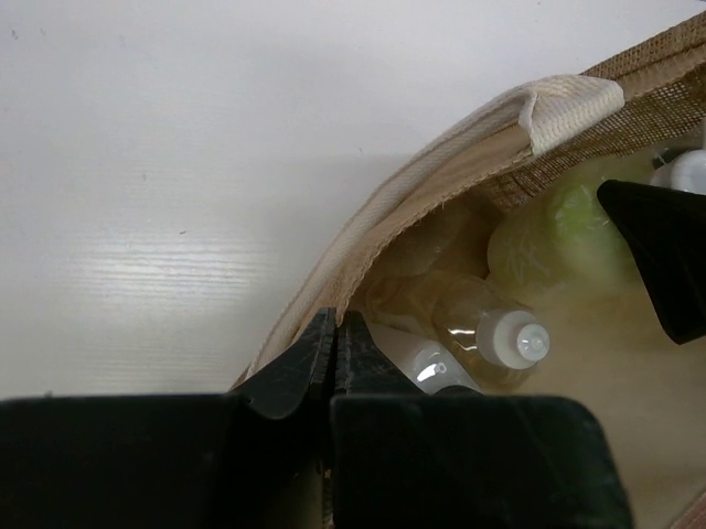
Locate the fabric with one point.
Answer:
(348, 268)

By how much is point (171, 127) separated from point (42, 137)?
9.5 cm

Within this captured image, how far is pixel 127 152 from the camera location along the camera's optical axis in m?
0.342

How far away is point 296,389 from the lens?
8.0cm

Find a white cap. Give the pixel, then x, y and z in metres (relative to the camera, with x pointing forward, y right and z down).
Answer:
[519,341], at (0.206, 0.078, 0.034)

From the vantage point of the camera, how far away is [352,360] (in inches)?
3.76

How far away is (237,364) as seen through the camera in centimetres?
35.3

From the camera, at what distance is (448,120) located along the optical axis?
15.78 inches

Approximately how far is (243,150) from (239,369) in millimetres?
182

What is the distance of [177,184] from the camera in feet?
1.145

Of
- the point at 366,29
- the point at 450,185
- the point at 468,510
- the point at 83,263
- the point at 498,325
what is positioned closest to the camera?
the point at 468,510

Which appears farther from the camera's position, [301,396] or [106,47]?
[106,47]

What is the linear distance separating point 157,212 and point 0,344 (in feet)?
0.489

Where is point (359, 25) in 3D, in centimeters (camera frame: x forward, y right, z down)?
(38.9, 0.3, -22.2)

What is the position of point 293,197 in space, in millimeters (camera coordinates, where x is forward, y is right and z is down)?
(368, -53, -62)

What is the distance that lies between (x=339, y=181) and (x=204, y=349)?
0.593 ft

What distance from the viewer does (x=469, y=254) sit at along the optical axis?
31.7 centimetres

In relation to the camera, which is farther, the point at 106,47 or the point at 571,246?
the point at 106,47

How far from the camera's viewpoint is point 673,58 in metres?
0.165
